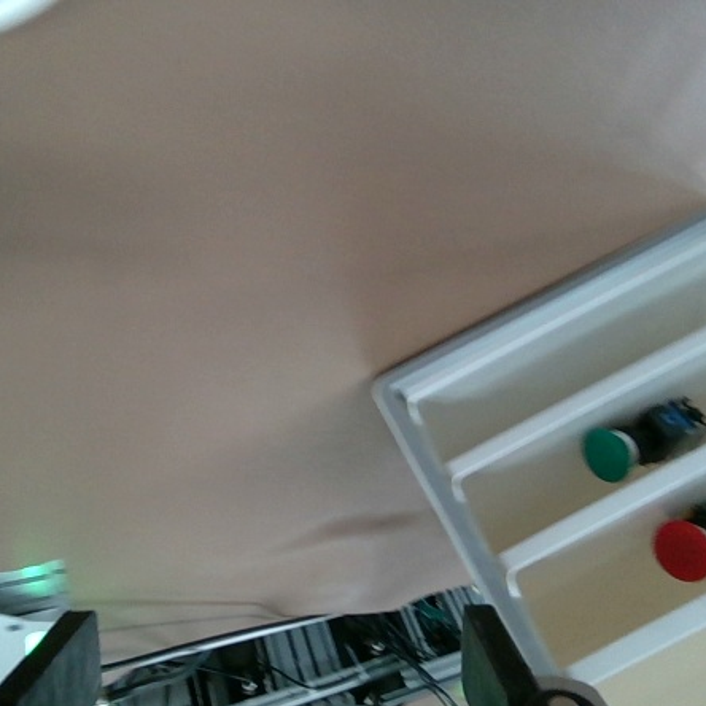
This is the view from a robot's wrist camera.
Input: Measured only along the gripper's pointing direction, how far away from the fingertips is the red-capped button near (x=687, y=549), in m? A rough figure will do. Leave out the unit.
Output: 0.21
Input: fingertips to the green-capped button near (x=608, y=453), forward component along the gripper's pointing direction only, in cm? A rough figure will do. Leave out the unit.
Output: 25
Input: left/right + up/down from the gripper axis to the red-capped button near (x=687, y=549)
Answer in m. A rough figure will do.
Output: 0.24 to the right; 0.06 down
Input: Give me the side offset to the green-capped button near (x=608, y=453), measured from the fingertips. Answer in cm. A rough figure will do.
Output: 20 to the right
